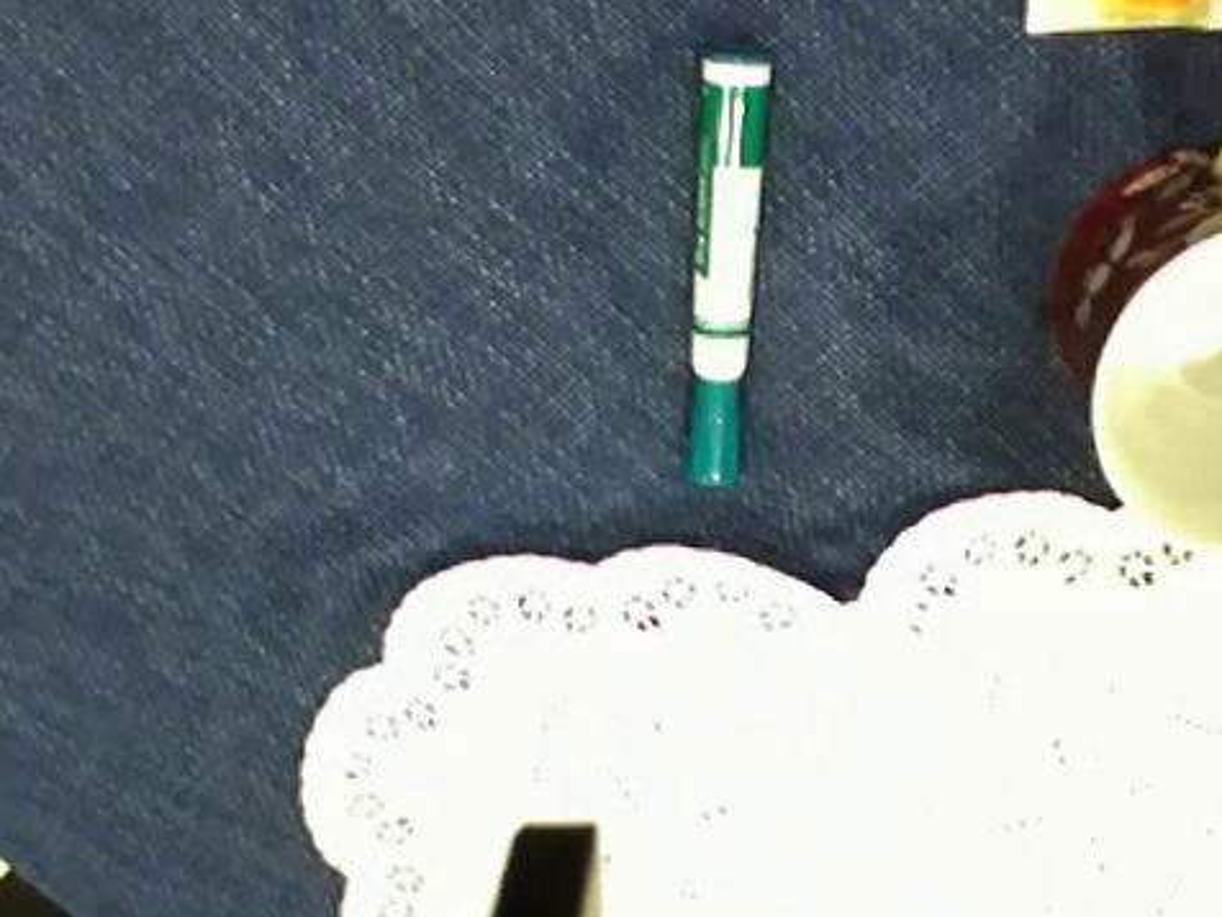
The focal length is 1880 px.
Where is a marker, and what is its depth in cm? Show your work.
Pixel: (727, 65)
Opposite edges: (721, 485), (736, 53)
Span in the image = √((736 - 721)² + (485 - 53)²) = 432 px
True span ≈ 13.3 cm
Distance from the camera = focal length × true span / span in the image = 1880 × 13.3 / 432 = 57.9 cm
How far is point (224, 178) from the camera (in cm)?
55.8
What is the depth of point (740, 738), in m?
0.66
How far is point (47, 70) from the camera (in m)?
0.54
